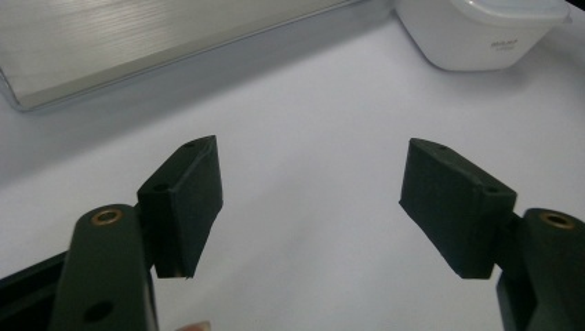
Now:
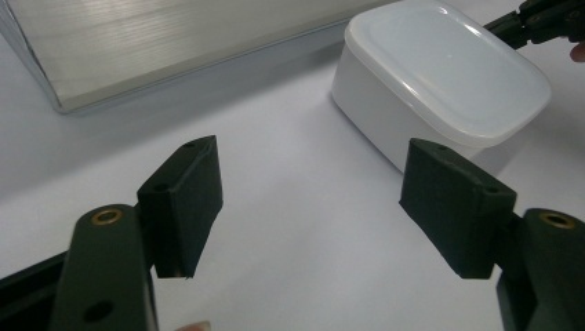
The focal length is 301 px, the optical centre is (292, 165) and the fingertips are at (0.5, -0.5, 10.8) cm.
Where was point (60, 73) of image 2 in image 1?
[16, 68]
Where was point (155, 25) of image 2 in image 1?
[124, 15]
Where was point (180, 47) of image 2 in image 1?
[151, 39]
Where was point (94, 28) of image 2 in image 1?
[56, 19]
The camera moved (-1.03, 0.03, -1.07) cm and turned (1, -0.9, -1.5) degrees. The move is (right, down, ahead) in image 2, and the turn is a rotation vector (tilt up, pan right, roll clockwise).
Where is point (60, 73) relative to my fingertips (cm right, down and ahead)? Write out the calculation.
In image 1: (16, 68)
Lens distortion: small
With the camera's turn undone = (16, 68) rotated by (-1, 0.9, 1.5) degrees = (29, 68)
Disparity in x = 29 - 60 = -31 px
Pixels from centre = 29 - 292 = -263 px
Depth = (focal length · move right - pixels from centre · move ahead) / disparity = (301 · (-1.03) - (-263) · (-1.07)) / (-31) = (-310.03 - 281.41) / (-31) = -591.44 / (-31) = 19.1 cm
Right of the camera ≈ -15.0 cm
Down from the camera ≈ -5.9 cm
Offset = (right, down, depth) - fingertips = (-15.0, -5.9, 19.1) - (0.5, -0.5, 10.8) = (-15.5, -5.4, 8.3) cm
Would closing now pinch that exact spot? no
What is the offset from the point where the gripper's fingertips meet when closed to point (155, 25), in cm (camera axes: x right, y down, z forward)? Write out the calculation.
In image 1: (124, 15)
Lens distortion: small
With the camera's turn undone = (124, 15) rotated by (-1, 0.9, 1.5) degrees = (135, 19)
Disparity in x = 135 - 155 = -20 px
Pixels from centre = 135 - 292 = -157 px
Depth = (focal length · move right - pixels from centre · move ahead) / disparity = (301 · (-1.03) - (-157) · (-1.07)) / (-20) = (-310.03 - 167.99) / (-20) = -478.02 / (-20) = 23.9 cm
Right of the camera ≈ -11.0 cm
Down from the camera ≈ -11.3 cm
Offset = (right, down, depth) - fingertips = (-11.0, -11.3, 23.9) - (0.5, -0.5, 10.8) = (-11.5, -10.8, 13.1) cm
Would closing now pinch that exact spot? no
